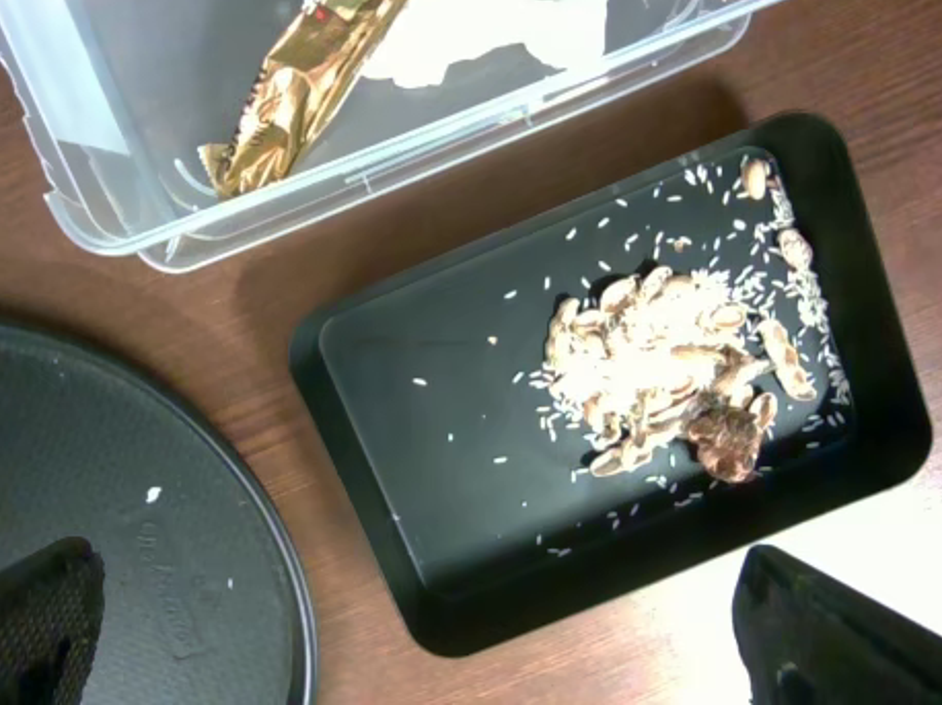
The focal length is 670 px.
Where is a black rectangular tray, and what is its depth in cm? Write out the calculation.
Pixel: (422, 399)
Endpoints: (352, 498), (885, 280)
Size in pixels = √((885 - 352)² + (498 - 280)²) = 576 px
Actual size ≈ 27.4 cm
Distance = focal length × actual size / size in pixels = 670 × 27.4 / 576 = 31.9 cm
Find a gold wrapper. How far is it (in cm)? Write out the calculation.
Pixel: (311, 66)
Endpoints: (275, 47), (343, 96)
Size in pixels = √((343 - 275)² + (96 - 47)²) = 84 px
Actual size ≈ 3.5 cm
Distance = focal length × actual size / size in pixels = 670 × 3.5 / 84 = 27.9 cm
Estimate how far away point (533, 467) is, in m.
0.352
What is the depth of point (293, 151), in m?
0.307
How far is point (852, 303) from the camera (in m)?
0.327
